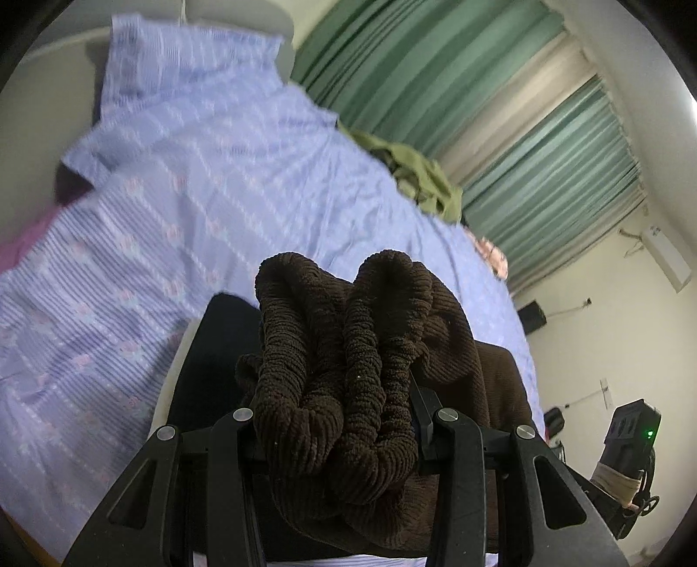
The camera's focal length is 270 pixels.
can (x, y): Not found.
